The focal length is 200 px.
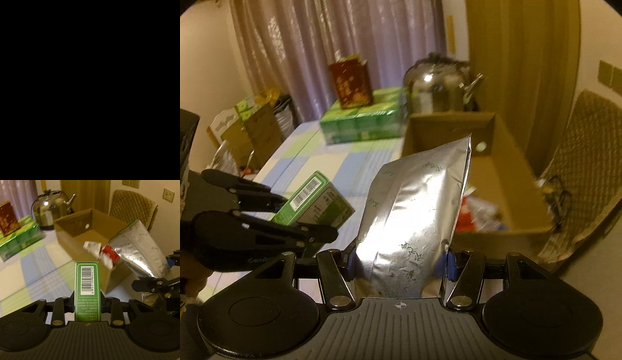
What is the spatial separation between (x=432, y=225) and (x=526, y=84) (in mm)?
799

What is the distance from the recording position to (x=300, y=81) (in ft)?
4.608

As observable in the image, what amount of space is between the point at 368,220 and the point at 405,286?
4.3cm

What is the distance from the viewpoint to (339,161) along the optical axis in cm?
57.9

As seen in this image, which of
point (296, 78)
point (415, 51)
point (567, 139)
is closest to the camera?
point (567, 139)

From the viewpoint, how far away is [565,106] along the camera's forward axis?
2.011 feet

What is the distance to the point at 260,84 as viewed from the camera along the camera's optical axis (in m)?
1.437

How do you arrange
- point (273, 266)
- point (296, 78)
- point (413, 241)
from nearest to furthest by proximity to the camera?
point (273, 266) → point (413, 241) → point (296, 78)

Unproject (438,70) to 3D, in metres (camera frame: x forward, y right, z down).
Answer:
(0.545, 0.119, -0.367)

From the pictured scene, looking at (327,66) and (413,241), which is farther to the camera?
(327,66)

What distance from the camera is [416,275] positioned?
0.313 feet

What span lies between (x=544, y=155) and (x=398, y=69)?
113.3cm

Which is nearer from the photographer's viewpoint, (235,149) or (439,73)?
(439,73)

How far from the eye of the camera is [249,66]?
4.184 ft

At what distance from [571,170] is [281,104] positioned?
73.29 inches

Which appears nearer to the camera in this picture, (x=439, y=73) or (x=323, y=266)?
(x=323, y=266)

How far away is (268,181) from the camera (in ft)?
1.862

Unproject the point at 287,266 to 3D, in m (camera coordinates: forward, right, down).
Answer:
(0.071, -0.045, 0.030)

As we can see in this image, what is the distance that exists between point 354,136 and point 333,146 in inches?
3.21

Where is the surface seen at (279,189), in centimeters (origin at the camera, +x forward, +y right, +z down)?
(53.0, -35.0, -0.6)

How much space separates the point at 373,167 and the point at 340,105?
261 mm

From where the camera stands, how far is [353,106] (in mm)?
612

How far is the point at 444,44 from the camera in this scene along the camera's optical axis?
1149 millimetres
